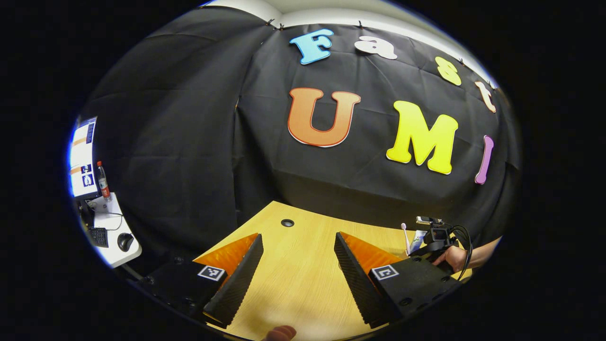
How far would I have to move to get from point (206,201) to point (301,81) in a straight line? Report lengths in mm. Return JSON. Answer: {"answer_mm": 850}
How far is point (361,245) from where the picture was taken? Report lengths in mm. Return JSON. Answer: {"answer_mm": 109}
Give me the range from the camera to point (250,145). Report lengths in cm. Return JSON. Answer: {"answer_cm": 72.2}
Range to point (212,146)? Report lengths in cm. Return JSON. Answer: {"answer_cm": 61.1}
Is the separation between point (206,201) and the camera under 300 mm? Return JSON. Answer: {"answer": false}
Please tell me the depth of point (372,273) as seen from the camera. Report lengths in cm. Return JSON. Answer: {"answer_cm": 6.1}
